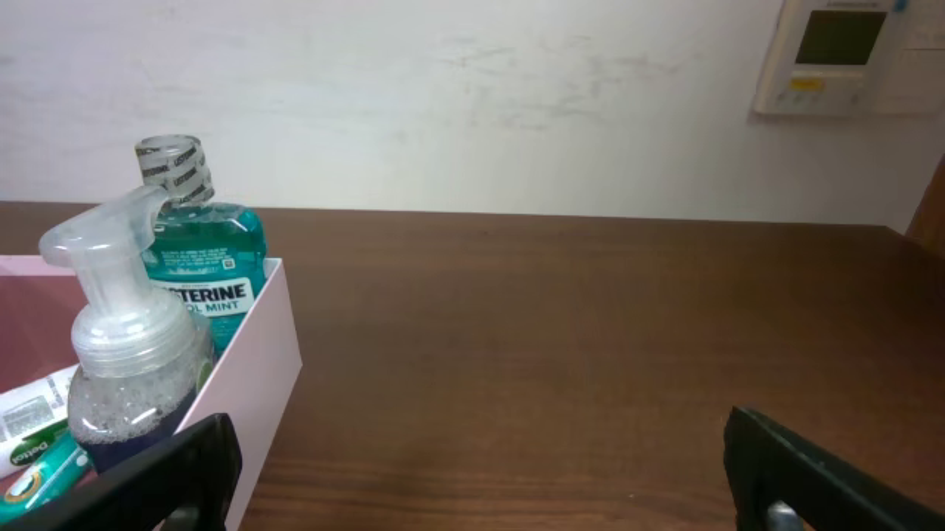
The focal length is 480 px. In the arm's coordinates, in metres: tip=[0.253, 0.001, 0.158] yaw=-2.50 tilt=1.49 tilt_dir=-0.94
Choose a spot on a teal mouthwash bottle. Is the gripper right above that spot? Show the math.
Teal mouthwash bottle: at (204, 255)
Spot straight below the gripper: below the image
Error right in the image ≈ -0.153 m
Error up in the image ≈ 0.180 m
Image right, in the arm's axes = (cos(yaw), sin(yaw)) = (cos(-2.50), sin(-2.50)) = (-0.801, -0.598)
Image up, in the arm's axes = (-sin(yaw), cos(yaw)) = (0.598, -0.801)
Move = error right * image right + error up * image up = -0.153 * (-0.801, -0.598) + 0.180 * (0.598, -0.801) = (0.230, -0.053) m
Target = tip + move = (0.253, 0.001) + (0.230, -0.053) = (0.483, -0.052) m
Distance to move = sqrt(0.230^2 + (-0.053)^2) = 0.236 m
Lined up (within 0.02 m)? 0.236 >= 0.02, so no
